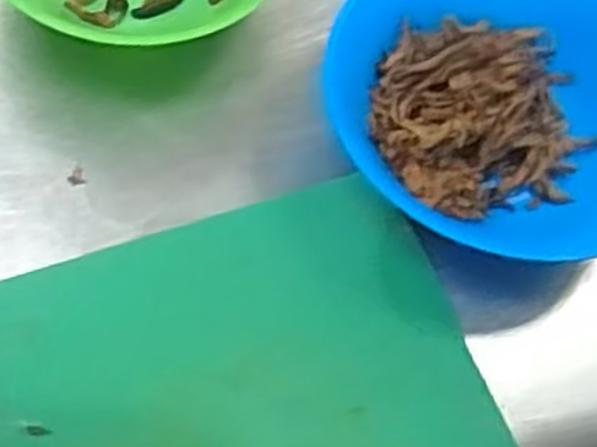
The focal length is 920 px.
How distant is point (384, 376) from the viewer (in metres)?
0.552

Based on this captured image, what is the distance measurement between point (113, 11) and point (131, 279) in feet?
0.646

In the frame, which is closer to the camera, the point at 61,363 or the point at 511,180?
the point at 61,363

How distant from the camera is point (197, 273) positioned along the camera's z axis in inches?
21.84

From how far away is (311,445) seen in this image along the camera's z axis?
52.9 centimetres

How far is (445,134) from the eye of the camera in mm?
587

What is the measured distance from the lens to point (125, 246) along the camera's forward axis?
0.552m

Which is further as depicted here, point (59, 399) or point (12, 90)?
point (12, 90)

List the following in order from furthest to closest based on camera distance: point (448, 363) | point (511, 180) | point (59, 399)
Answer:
1. point (511, 180)
2. point (448, 363)
3. point (59, 399)

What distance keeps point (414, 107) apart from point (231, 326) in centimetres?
17.9

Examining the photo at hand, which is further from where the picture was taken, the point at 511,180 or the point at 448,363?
the point at 511,180

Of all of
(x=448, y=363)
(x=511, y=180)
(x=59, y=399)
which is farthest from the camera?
(x=511, y=180)

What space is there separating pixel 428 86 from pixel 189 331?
211 mm

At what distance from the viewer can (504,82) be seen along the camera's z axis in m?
0.595

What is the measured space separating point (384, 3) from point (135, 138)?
178mm

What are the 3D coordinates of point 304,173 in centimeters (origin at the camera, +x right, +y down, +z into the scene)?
(0.1, -3.2, 61.4)

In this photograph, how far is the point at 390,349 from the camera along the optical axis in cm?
55.9

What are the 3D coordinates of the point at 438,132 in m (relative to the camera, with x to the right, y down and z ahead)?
(0.079, -0.054, 0.589)

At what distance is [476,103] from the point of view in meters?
0.591

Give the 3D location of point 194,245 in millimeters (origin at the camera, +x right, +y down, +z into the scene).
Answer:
(-64, 14, 561)

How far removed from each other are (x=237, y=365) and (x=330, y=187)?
12.7cm

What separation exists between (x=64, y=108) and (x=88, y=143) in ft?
0.109

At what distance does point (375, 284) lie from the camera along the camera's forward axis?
0.573 meters
